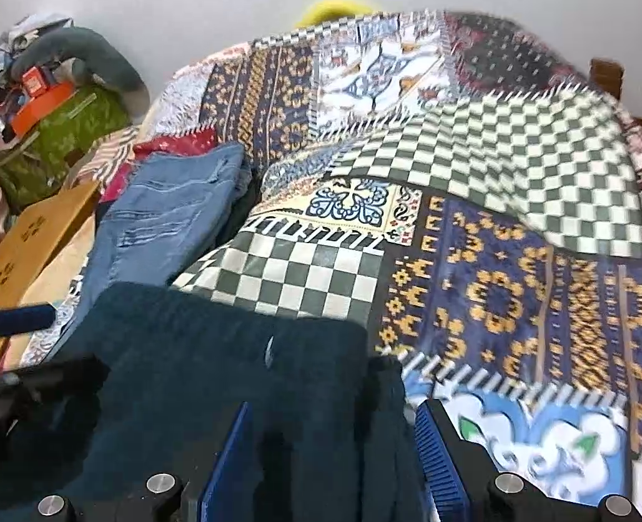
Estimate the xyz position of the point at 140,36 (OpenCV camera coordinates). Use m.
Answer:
(-0.725, -0.940, 1.258)

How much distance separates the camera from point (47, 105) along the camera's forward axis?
112.4 centimetres

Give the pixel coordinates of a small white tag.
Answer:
[268, 349]

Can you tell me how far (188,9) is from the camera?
1.17 m

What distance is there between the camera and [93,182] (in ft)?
2.35

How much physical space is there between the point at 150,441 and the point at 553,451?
0.21 m

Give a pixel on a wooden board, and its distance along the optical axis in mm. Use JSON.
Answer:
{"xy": [25, 250], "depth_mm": 628}

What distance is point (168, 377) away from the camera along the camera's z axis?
15.5cm

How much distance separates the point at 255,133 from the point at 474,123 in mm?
307

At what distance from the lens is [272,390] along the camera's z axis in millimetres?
137

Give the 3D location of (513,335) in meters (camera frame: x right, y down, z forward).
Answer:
(0.119, 0.043, 0.215)

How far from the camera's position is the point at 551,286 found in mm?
235

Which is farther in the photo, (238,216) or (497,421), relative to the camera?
(238,216)

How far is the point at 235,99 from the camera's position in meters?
0.56

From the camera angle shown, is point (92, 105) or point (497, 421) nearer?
point (497, 421)

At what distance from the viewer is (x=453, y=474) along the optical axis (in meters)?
0.07

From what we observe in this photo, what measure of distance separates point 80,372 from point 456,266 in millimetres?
217

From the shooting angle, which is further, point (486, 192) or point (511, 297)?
point (486, 192)

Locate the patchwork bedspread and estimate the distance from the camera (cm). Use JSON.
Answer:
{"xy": [530, 289], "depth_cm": 23.0}

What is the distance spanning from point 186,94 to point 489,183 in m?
0.53
